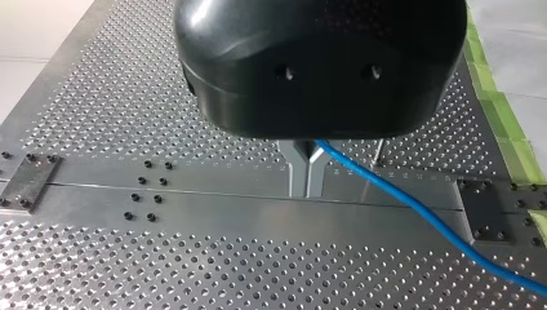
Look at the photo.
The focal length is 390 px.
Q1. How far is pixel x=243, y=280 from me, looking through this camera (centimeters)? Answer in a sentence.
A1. From the viewpoint of this photo, pixel x=243, y=280 is 46.6 centimeters away.

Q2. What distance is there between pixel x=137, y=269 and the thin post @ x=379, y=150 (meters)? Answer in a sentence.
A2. Between pixel x=137, y=269 and the thin post @ x=379, y=150, the distance is 0.362 meters.

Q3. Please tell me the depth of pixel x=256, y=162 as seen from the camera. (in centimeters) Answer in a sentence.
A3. Measured from the camera, pixel x=256, y=162 is 58.6 centimeters away.

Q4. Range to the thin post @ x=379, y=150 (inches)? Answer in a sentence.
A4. Seen from the camera, the thin post @ x=379, y=150 lies at a depth of 22.4 inches.

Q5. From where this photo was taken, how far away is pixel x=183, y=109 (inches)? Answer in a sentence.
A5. In camera coordinates, pixel x=183, y=109 has a depth of 25.9 inches.

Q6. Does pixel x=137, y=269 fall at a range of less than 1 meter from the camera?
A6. Yes.

